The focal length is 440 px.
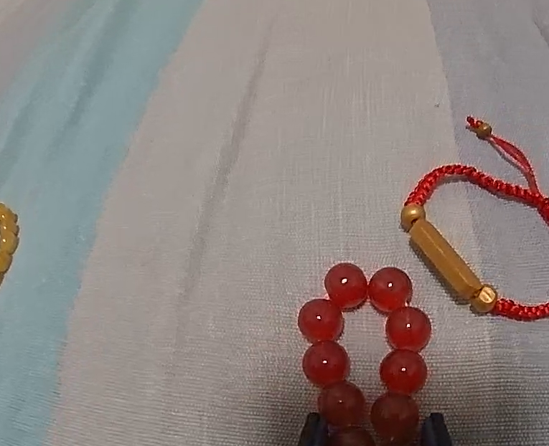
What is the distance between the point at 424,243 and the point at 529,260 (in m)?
0.037

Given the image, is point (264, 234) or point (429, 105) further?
point (429, 105)

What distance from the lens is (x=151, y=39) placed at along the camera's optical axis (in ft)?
0.873

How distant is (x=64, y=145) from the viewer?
0.224 m

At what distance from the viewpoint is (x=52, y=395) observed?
144mm

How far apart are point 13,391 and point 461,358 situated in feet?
0.558

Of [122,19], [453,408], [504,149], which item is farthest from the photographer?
[122,19]

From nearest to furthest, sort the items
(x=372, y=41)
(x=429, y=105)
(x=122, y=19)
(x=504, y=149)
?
(x=504, y=149), (x=429, y=105), (x=372, y=41), (x=122, y=19)

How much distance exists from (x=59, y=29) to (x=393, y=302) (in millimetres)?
362

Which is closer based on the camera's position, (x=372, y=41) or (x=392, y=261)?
(x=392, y=261)

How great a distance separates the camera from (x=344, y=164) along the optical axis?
0.169 meters

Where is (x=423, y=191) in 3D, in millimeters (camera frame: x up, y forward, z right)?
(12, 149, 51)

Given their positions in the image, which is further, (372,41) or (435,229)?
(372,41)

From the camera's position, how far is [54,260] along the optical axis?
0.179 m

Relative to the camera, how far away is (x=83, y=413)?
0.451 ft

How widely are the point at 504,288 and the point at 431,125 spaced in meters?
0.078

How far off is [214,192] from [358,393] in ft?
0.317

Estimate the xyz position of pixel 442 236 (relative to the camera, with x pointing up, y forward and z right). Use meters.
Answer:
(-0.003, 0.135, 0.054)

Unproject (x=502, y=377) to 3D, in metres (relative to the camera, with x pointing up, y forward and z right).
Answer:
(-0.045, 0.112, 0.067)

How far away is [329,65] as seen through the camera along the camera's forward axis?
209 millimetres

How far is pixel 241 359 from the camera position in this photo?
13.5 cm

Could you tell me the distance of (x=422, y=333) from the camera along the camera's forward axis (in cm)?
12.1

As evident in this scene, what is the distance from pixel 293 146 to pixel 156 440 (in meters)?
0.122
